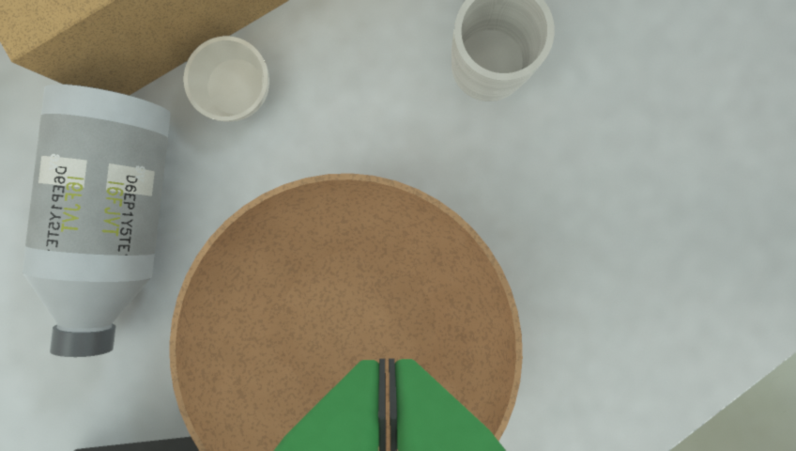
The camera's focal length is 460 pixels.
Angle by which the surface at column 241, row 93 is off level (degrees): 0
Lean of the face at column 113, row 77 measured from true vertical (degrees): 0
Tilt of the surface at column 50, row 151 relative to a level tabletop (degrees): 16
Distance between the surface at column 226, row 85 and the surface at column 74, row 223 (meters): 0.12
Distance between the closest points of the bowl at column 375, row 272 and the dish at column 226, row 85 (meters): 0.06
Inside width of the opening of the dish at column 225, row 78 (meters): 0.05
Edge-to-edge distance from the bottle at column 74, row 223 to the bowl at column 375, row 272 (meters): 0.04
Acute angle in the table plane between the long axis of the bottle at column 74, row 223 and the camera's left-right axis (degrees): 84
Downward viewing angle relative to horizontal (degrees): 88
